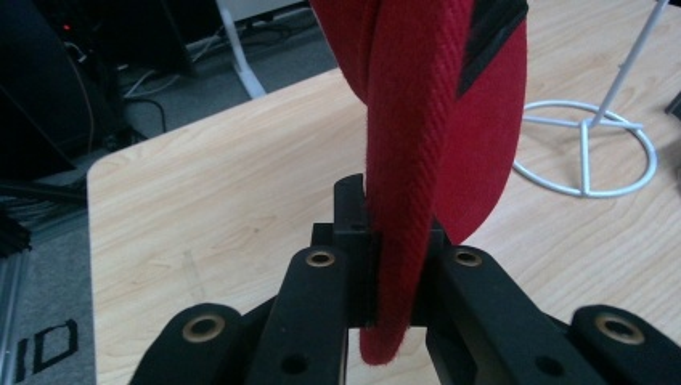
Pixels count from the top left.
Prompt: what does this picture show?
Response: a black robotic gripper pinching a piece of red fabric above a wooden-looking table, with a white wire stand nearby.

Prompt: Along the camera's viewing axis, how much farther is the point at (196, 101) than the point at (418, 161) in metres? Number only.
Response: 1.490

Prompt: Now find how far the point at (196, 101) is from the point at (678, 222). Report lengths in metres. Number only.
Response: 1.636

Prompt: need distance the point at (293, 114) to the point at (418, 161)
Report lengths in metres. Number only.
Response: 0.372

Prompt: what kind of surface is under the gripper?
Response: a light wood-grain tabletop

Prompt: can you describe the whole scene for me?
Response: a black gripper is holding a red fabric item with a dark band over a light wood-grain table. a white wire stand with a round base sits on the table to the right. off the table's edge there's a grey floor with some cables and dark equipment.

